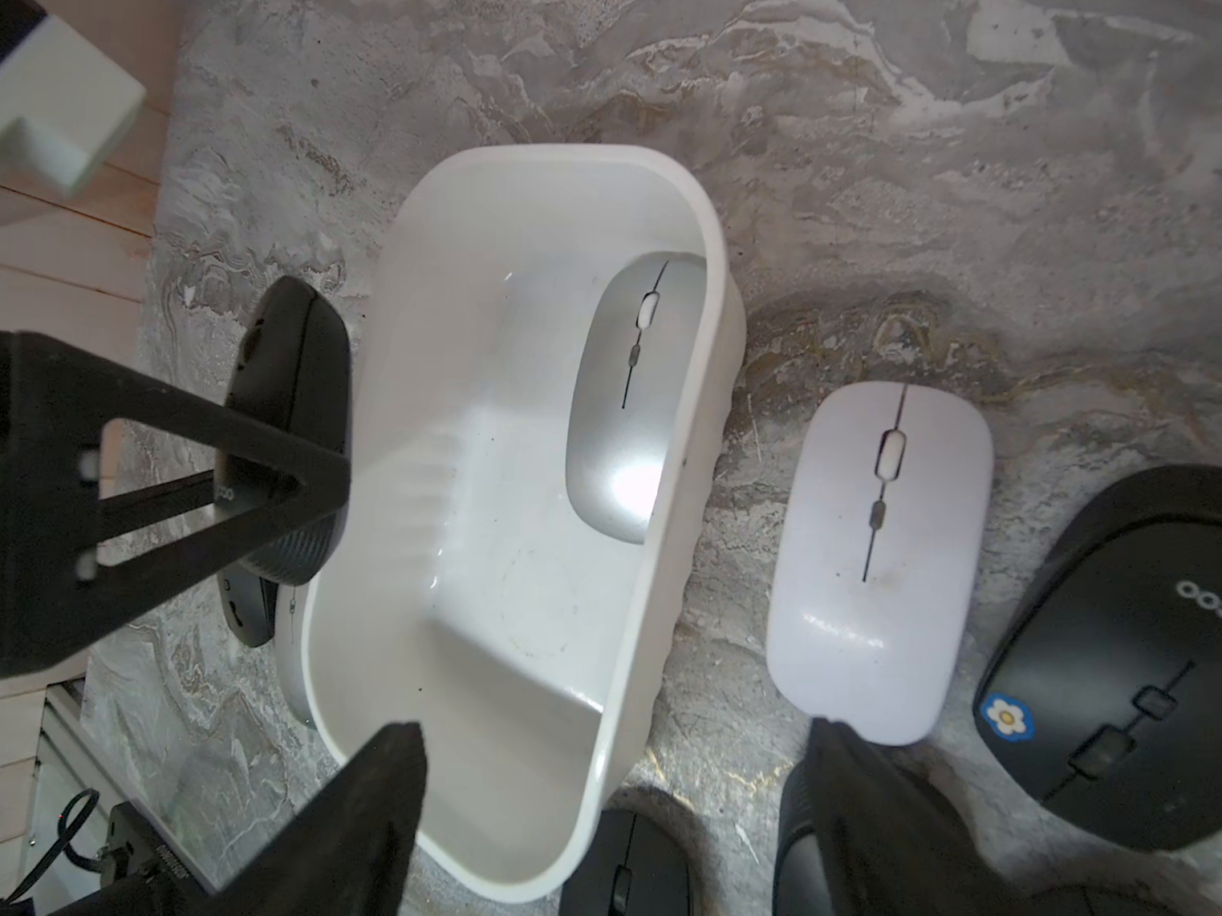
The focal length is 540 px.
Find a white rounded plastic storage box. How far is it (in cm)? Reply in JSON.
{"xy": [492, 622], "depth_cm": 27.4}
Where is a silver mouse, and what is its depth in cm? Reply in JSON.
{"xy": [647, 318], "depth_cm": 21.7}
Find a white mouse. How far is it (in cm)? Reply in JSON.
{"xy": [893, 478], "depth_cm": 17.0}
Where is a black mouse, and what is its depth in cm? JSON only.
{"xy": [1187, 658], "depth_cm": 13.1}
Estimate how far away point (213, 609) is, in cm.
41.3
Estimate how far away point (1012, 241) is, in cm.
18.0
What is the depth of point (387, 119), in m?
0.35
